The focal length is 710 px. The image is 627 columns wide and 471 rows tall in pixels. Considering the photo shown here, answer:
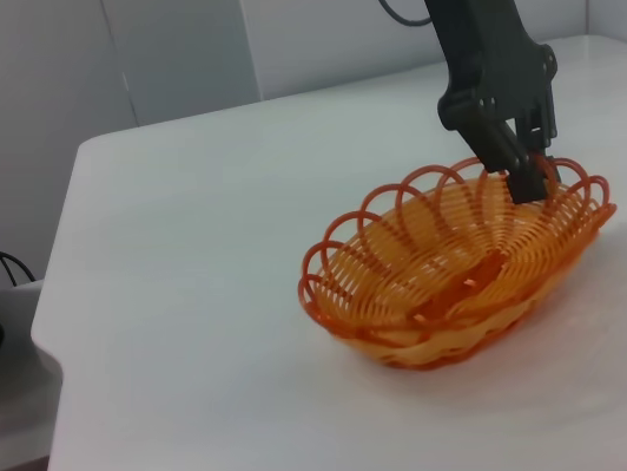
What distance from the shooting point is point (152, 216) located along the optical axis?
558 mm

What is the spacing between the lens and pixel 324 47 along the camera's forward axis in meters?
0.80

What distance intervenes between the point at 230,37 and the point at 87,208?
2.031ft

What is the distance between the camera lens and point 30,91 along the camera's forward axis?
1.16 meters

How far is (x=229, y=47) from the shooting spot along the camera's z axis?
1.15 m

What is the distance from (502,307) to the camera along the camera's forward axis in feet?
1.04

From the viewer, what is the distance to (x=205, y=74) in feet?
3.82

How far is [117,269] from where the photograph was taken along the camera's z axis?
0.49 m

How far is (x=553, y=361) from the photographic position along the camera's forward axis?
32.3 centimetres

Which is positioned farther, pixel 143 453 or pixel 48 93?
pixel 48 93

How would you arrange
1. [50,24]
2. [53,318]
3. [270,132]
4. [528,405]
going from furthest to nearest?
[50,24] → [270,132] → [53,318] → [528,405]

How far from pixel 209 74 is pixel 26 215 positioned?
1.320ft

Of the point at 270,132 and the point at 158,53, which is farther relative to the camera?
the point at 158,53

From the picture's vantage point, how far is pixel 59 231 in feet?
1.83

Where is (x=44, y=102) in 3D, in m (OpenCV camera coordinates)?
(-0.428, -0.212, 1.168)

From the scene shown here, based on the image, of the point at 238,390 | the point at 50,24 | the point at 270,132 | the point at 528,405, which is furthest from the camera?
the point at 50,24

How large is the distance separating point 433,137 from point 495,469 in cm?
38.1

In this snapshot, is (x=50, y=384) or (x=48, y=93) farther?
(x=48, y=93)

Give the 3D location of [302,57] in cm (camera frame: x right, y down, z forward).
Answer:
(-1.2, -19.9, 80.4)

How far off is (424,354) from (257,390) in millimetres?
82

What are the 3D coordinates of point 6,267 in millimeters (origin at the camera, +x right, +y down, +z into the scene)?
(-439, 46, 1051)

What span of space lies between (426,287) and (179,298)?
15.5 cm

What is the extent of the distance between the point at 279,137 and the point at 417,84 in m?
0.18
